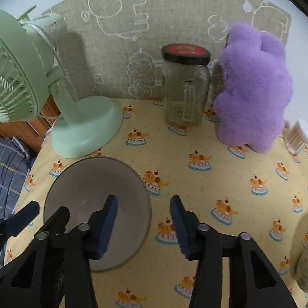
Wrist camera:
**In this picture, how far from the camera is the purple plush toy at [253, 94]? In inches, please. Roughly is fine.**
The purple plush toy at [253, 94] sits about 6 in away.

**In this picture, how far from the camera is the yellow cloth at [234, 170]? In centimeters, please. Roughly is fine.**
21 cm or so.

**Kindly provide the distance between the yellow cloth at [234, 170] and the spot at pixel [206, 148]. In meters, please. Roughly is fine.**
It comes to 0.06 m.

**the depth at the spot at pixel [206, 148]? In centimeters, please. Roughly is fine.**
It's about 24 cm away.

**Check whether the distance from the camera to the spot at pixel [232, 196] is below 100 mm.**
No.

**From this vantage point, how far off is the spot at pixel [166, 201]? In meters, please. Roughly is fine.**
Depth: 0.20 m.

